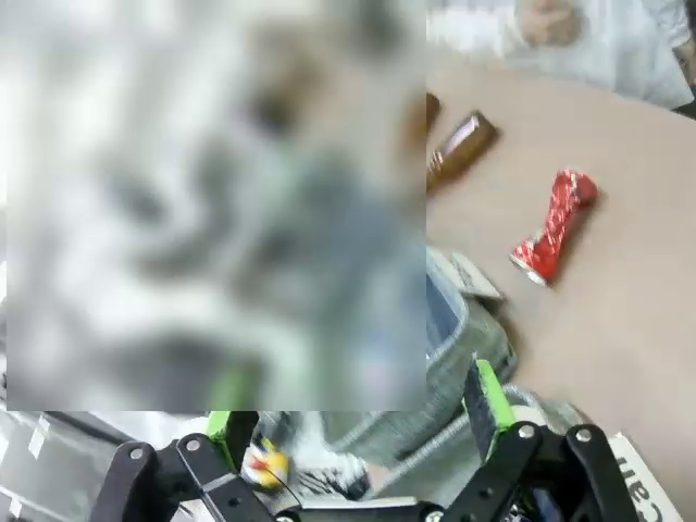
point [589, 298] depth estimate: 340 mm
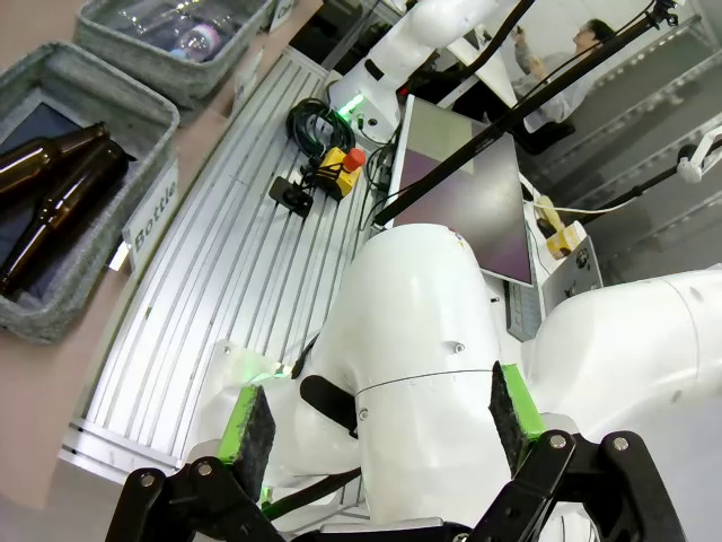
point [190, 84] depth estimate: 429 mm
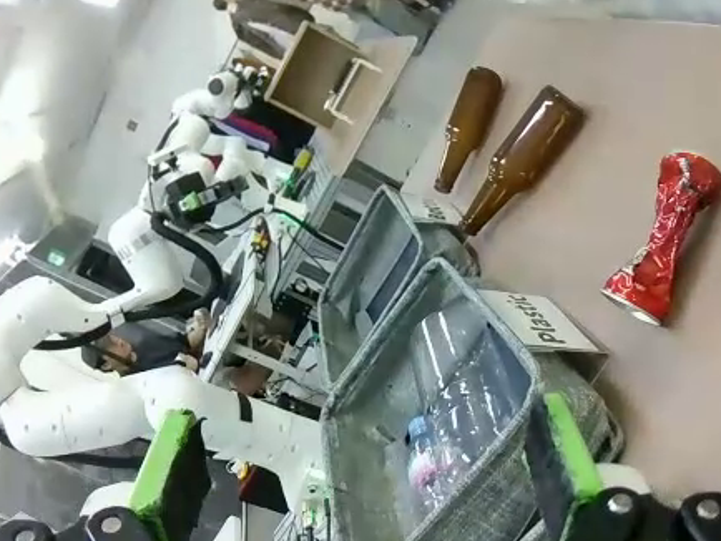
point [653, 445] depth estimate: 363 mm
